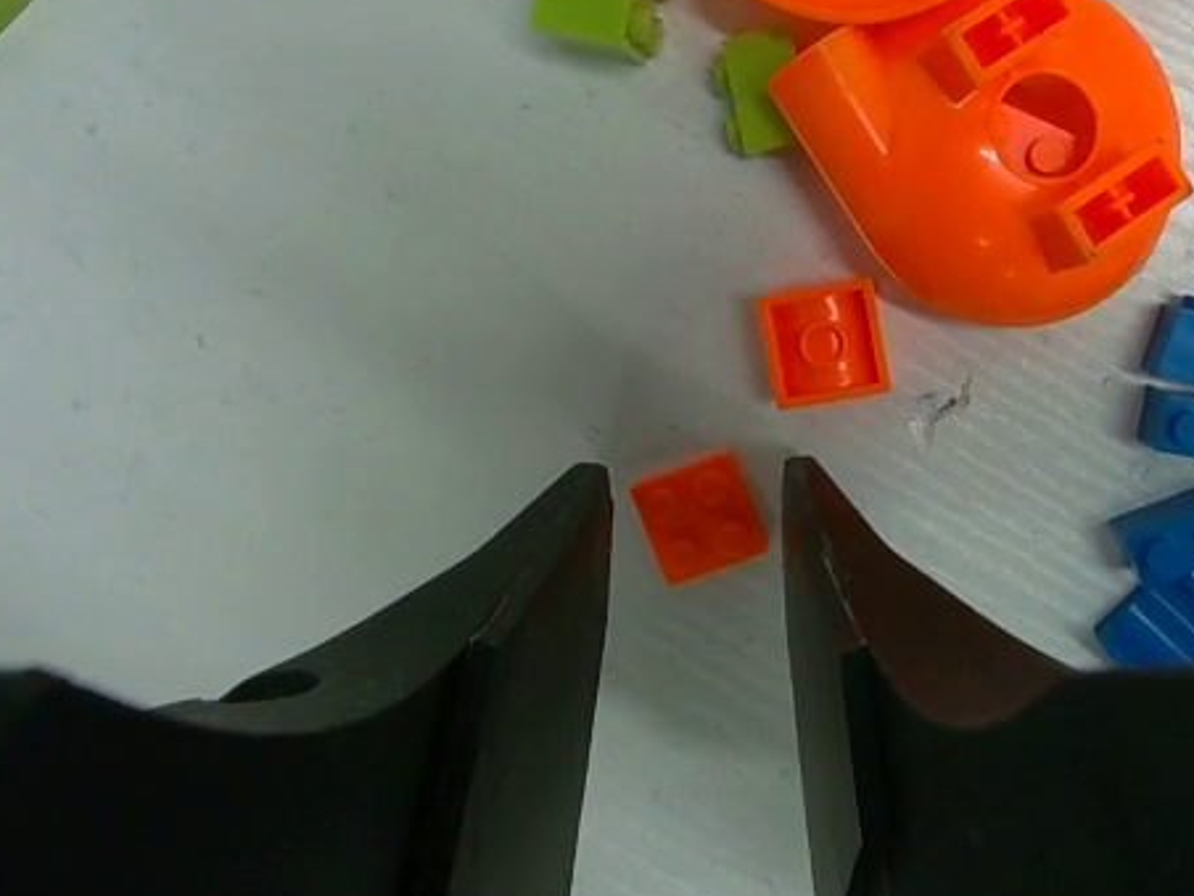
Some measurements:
The orange square at (x=701, y=514) has a width of 1.6 centimeters.
From the lens, the orange square at (x=701, y=514) is about 15.3 centimeters away.
By my estimate, the blue brick at (x=1192, y=426) is 13.5 centimeters from the camera.
